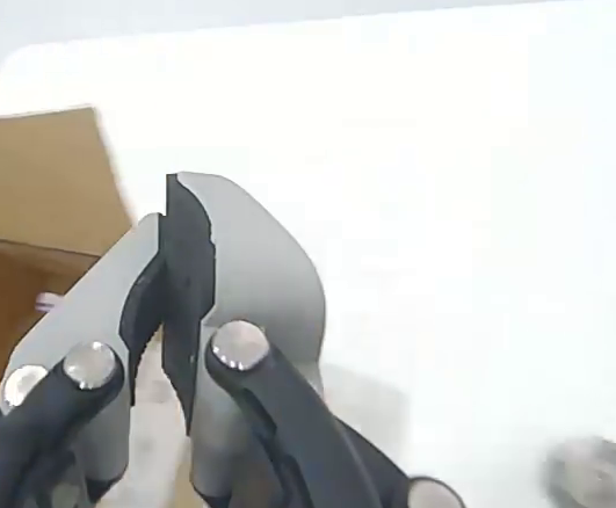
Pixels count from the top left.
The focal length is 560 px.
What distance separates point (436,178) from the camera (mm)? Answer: 490 mm
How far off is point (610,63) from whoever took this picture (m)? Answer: 0.453 m
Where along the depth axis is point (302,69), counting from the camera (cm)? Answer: 58.2 cm
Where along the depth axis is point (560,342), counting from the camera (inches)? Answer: 16.5 in
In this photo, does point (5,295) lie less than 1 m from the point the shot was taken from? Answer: yep
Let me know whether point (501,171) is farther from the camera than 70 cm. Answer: nope
